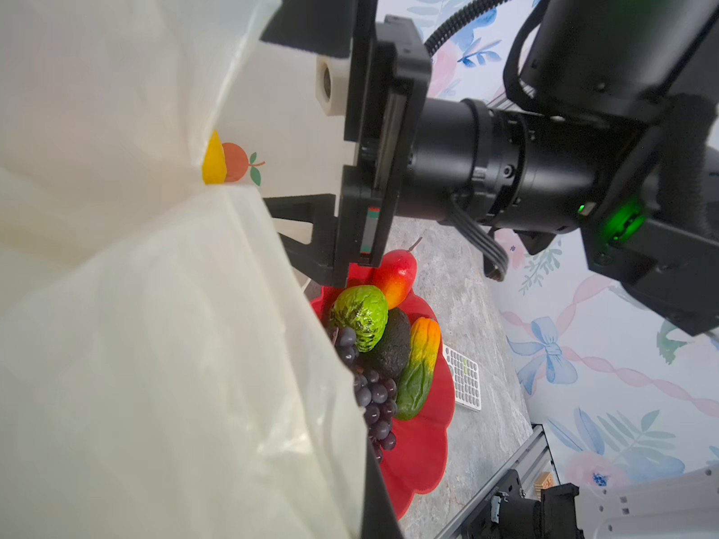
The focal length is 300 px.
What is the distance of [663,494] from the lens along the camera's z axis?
0.29 m

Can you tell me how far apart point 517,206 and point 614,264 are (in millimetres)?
51

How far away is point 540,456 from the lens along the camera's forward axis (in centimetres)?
64.0

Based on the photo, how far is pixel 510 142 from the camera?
0.15 metres

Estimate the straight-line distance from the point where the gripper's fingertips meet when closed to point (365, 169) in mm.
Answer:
112

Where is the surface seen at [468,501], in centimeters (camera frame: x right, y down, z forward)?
(15.9, 32.0, 43.6)

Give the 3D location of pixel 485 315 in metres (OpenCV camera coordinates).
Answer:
(0.283, 0.098, 0.676)

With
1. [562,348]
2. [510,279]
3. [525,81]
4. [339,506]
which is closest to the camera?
[339,506]

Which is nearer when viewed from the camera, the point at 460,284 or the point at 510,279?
the point at 460,284

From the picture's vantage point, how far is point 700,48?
112 millimetres

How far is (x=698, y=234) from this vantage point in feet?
0.41

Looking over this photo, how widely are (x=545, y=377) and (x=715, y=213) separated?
68.9 centimetres

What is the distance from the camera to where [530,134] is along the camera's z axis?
146 mm

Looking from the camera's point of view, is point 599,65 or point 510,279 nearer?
point 599,65

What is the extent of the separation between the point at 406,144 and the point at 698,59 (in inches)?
4.26

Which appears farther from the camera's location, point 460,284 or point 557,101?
point 460,284

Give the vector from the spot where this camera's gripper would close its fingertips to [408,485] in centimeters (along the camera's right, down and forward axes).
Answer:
(5.3, 15.8, 21.7)

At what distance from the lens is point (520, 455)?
584 mm

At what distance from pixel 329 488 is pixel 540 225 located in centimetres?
15.6

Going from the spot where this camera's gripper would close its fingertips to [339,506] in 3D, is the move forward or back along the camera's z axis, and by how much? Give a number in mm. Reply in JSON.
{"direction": "back", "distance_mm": 30}

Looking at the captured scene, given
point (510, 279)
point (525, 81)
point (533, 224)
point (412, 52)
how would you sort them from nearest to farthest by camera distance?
point (412, 52) < point (525, 81) < point (533, 224) < point (510, 279)

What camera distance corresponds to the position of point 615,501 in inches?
12.90

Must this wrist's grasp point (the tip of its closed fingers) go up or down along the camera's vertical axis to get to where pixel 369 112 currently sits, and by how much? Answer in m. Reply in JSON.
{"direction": "up", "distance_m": 0.117}

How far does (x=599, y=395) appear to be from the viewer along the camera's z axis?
2.066ft

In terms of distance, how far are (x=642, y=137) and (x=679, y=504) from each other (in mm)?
346

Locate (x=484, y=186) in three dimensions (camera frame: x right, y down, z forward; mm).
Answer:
(60, -37, 146)

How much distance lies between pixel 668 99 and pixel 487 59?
686mm
